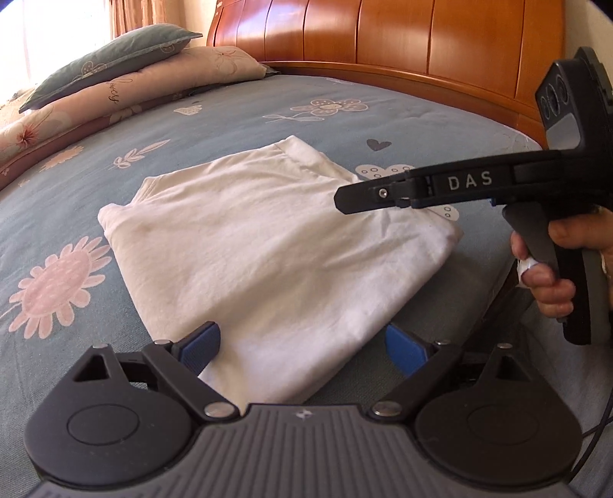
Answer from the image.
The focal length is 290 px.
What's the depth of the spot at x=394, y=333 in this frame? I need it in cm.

13.8 cm

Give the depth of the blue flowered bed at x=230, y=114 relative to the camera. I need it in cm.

55.3 cm

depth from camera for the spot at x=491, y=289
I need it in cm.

20.1 cm

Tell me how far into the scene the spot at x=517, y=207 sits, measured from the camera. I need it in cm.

13.4 cm

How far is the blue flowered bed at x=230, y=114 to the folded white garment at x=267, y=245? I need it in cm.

49.1 cm

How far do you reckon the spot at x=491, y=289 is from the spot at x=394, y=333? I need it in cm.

12.9 cm

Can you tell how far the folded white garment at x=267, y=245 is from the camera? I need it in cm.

19.3 cm

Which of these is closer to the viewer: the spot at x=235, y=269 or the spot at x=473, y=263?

the spot at x=235, y=269

